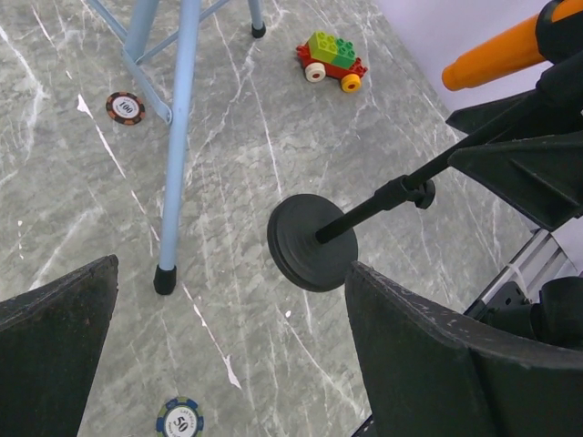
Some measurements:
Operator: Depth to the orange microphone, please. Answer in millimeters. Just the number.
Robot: 290
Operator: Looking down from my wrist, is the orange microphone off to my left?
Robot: no
